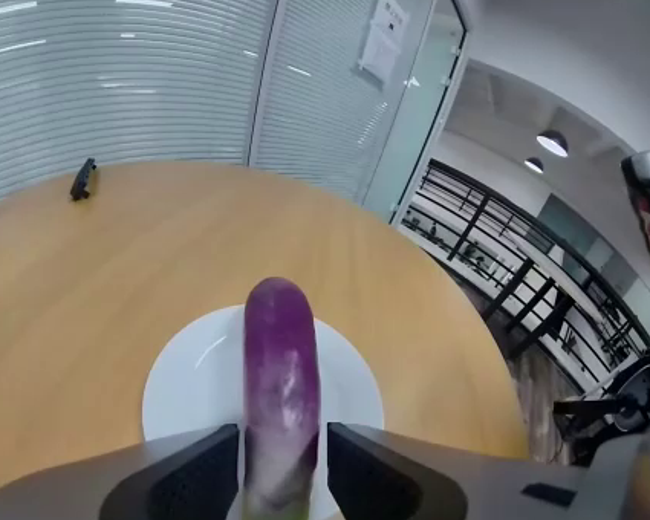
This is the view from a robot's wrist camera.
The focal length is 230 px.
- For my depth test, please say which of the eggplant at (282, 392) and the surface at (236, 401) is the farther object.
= surface at (236, 401)
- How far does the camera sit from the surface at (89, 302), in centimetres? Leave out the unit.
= 13.8
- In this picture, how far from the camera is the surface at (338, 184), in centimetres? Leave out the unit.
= 145.9
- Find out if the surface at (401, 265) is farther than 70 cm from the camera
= No
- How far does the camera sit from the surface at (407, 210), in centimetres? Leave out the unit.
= 272.0
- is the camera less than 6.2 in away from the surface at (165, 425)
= Yes
